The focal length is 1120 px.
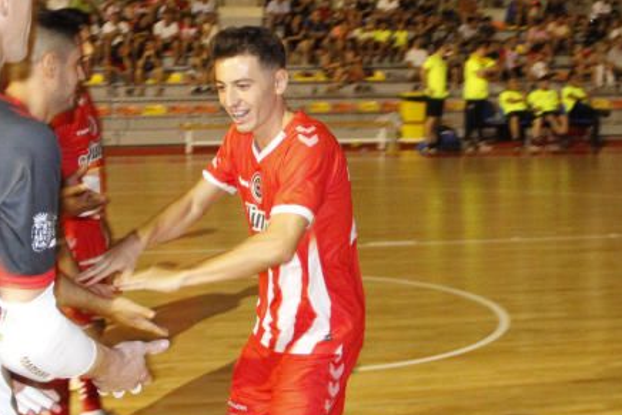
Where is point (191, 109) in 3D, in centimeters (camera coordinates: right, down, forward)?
(-213, -176, 2011)

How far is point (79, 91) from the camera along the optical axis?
4638mm

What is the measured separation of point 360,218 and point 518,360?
541 cm

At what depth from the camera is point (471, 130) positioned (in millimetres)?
19165

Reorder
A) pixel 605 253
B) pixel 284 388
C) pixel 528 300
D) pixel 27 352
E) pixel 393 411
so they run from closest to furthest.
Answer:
pixel 27 352
pixel 284 388
pixel 393 411
pixel 528 300
pixel 605 253

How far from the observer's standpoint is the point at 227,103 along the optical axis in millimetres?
3535

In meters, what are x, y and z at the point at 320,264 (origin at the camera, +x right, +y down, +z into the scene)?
(0.03, 0.18, 3.56)

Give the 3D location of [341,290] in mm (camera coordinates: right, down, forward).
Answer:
(99, 266, 3593)

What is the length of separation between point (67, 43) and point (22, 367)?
7.19 ft

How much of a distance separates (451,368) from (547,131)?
13665mm

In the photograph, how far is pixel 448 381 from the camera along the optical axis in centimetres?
622

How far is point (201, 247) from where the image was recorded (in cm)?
1034

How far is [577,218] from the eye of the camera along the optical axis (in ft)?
39.1

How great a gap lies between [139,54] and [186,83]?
1.03 metres

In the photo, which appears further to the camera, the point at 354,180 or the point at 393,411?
the point at 354,180

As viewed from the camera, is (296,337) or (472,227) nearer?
(296,337)

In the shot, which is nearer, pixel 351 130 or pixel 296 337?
pixel 296 337

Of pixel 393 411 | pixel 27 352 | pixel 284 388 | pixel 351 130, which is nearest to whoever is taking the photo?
pixel 27 352

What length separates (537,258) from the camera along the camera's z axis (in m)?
9.77

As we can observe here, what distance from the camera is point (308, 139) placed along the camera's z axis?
3.48 metres

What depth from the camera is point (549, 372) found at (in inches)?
251

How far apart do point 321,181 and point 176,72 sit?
17615 millimetres

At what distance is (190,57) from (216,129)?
222cm
